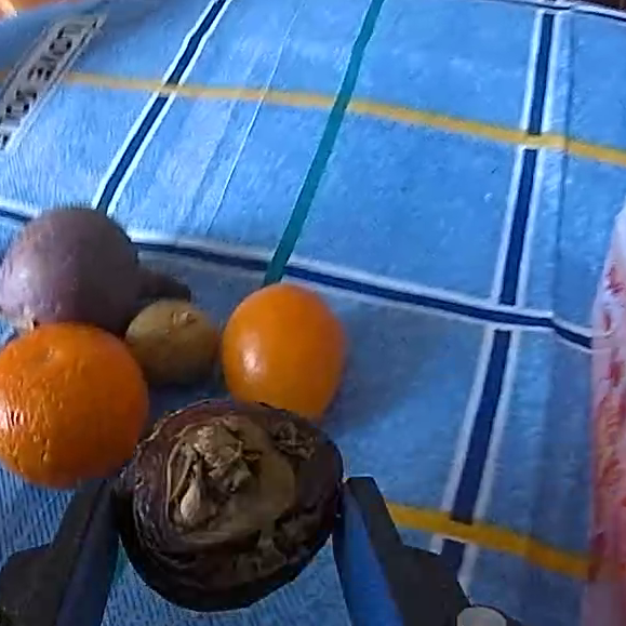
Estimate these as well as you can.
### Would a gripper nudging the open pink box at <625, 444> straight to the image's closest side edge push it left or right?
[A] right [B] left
[A]

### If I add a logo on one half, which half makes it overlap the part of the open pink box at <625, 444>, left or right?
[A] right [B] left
[A]

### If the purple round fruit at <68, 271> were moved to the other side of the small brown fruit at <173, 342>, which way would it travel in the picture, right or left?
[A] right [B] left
[A]

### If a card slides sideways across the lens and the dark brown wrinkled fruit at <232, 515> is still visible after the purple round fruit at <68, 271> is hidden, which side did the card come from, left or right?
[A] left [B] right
[A]

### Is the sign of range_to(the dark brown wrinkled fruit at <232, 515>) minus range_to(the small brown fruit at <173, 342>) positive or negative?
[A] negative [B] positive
[A]

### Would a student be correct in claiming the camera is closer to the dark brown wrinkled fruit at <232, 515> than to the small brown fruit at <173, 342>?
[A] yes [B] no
[A]

